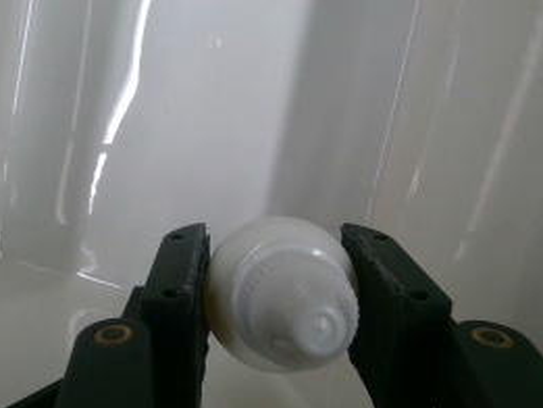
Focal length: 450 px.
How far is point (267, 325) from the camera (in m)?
0.082
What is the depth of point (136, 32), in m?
0.179
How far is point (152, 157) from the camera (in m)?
0.184
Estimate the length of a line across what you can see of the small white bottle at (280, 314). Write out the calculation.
Actual span ≈ 3.1 cm
Edges: (280, 217), (280, 371)
Span in the image = 371 − 217 = 154 px
